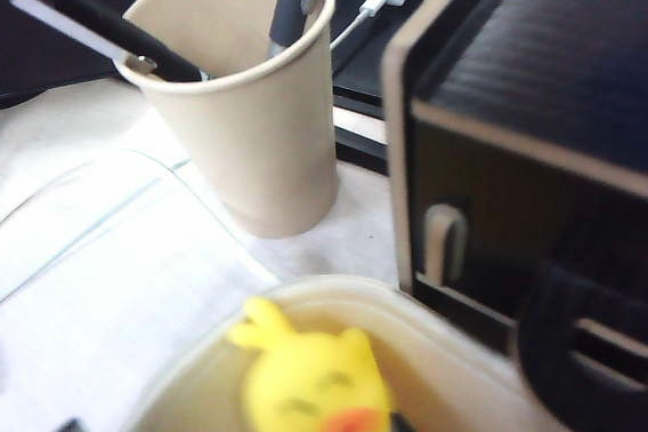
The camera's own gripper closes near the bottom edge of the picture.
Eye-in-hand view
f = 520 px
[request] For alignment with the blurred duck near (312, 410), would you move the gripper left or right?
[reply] right
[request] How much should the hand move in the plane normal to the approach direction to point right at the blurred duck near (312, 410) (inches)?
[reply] right by 0.6 and down by 1.1
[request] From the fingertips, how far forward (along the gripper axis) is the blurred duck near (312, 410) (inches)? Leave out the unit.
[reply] 1.0
